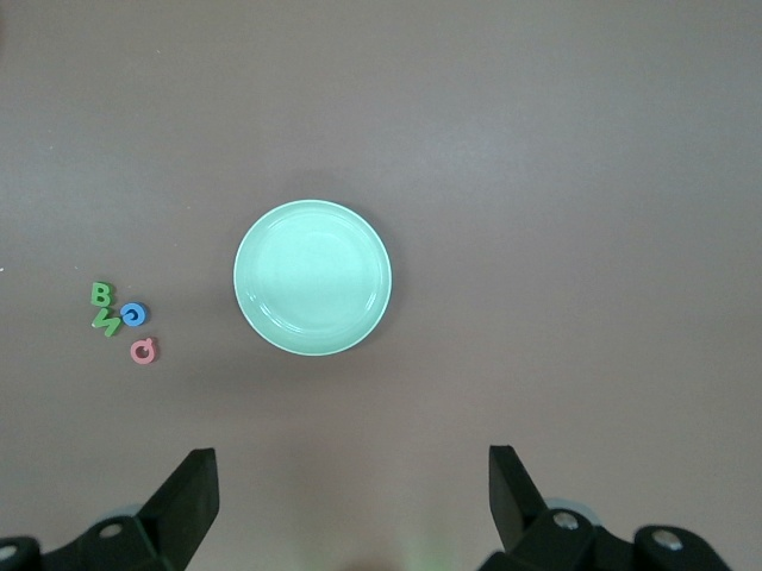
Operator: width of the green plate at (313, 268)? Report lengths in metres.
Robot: Approximately 0.198 m.
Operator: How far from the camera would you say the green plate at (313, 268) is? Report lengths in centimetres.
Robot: It's 59.9 cm away.
